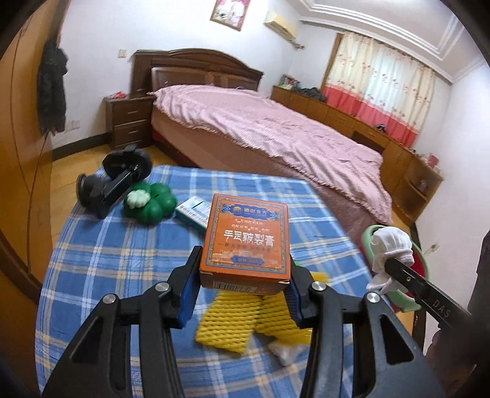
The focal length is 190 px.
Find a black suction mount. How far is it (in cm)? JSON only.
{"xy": [126, 166], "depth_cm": 31.2}
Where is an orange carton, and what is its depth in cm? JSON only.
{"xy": [245, 253], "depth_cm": 9.0}
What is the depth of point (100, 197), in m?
0.232
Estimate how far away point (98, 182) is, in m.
0.245
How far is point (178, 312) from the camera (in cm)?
6.5
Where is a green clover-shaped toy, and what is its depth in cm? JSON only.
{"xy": [147, 203], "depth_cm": 27.1}
